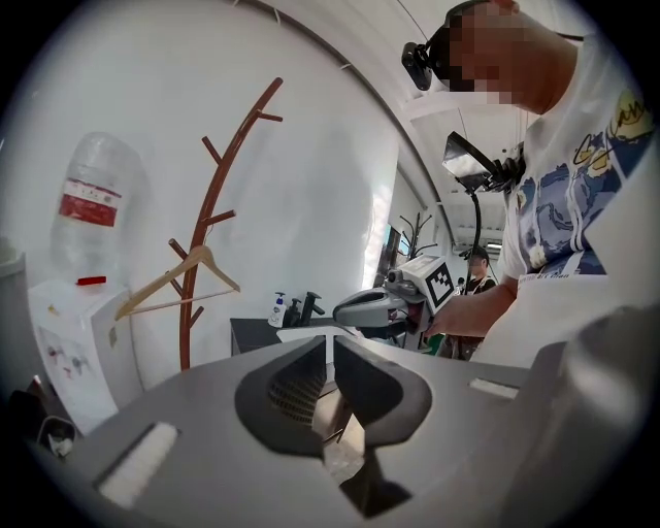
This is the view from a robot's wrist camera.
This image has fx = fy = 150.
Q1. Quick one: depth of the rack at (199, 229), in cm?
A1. 34 centimeters, roughly.

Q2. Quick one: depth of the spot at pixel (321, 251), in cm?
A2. 92 centimeters, roughly.

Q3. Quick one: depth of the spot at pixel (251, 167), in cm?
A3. 60 centimeters, roughly.

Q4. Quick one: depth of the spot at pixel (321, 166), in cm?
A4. 83 centimeters, roughly.

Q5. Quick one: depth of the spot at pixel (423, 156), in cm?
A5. 167 centimeters, roughly.

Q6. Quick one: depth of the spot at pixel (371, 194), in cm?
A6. 116 centimeters, roughly.

